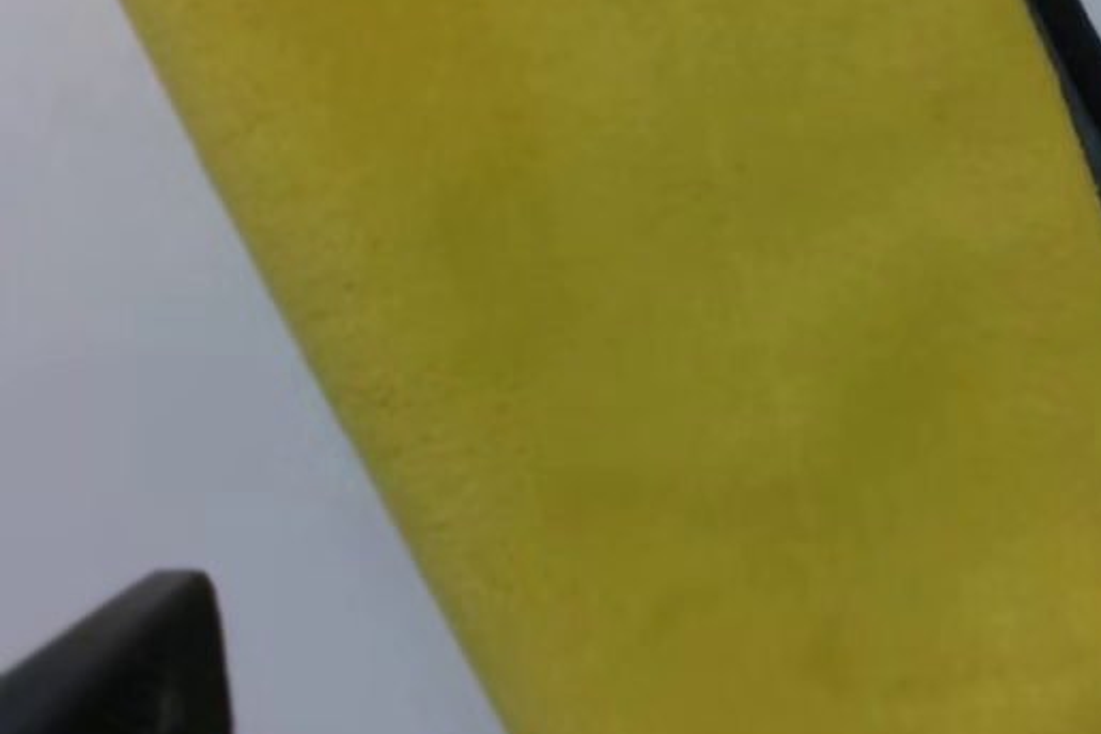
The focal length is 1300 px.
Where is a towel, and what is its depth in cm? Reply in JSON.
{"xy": [633, 138], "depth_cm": 20.5}
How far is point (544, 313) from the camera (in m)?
0.20
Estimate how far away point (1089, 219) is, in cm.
21.9
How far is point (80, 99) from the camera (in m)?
0.22
